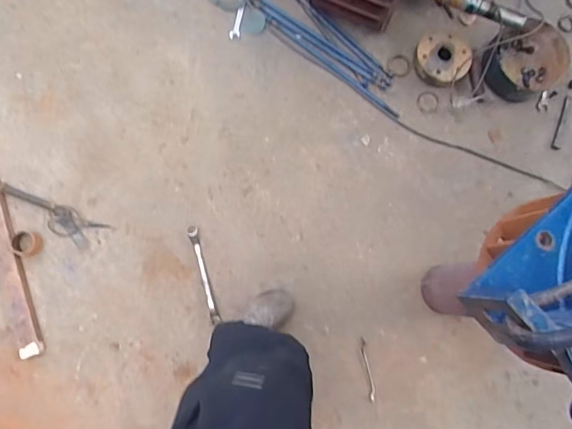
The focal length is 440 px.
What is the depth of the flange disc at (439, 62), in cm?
147.3
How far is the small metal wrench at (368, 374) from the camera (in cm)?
135.7
